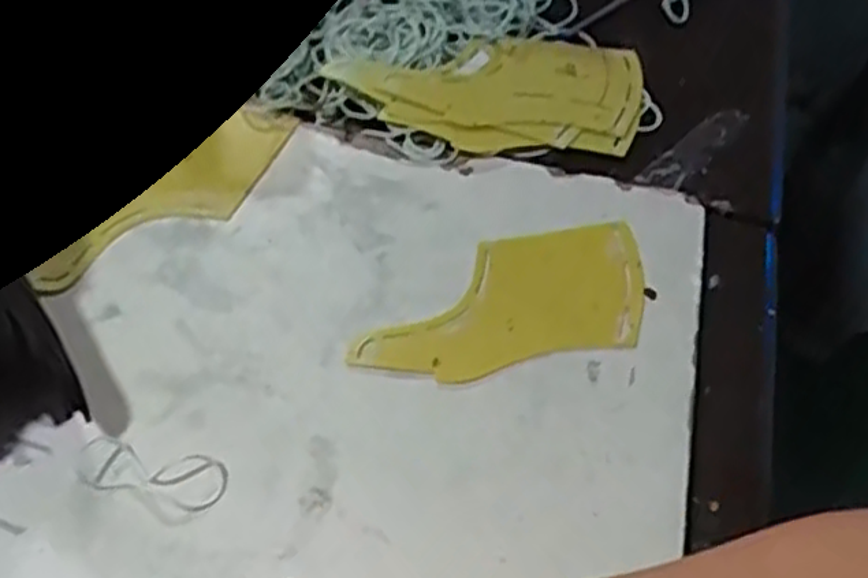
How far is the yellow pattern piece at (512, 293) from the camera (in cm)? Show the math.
Edges: (349, 347), (644, 283)
Actual span ≈ 14.3 cm
Apparent span = √((644 - 349)² + (347 - 283)²) = 302 px
Focal length ≈ 900 px
Distance = focal length × actual span / apparent span = 900 × 14.3 / 302 = 42.6 cm
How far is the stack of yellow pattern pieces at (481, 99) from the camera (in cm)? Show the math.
Edges: (320, 72), (643, 83)
Actual span ≈ 17.8 cm
Apparent span = √((643 - 320)² + (83 - 72)²) = 323 px
Distance = focal length × actual span / apparent span = 900 × 17.8 / 323 = 49.6 cm
